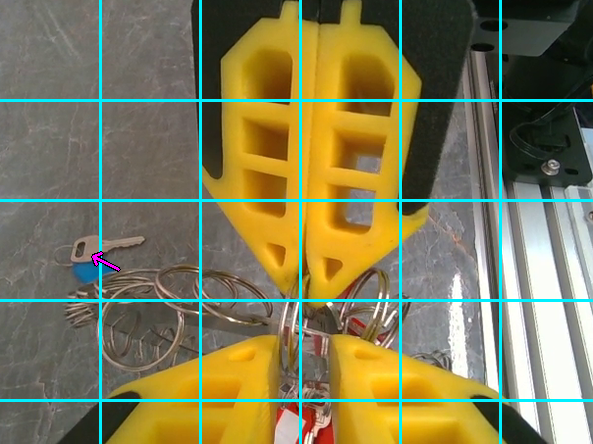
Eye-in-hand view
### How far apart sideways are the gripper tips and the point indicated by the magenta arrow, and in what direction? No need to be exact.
Estimate: 16 cm to the left.

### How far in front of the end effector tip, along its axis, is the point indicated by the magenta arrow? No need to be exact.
Approx. 17 cm.

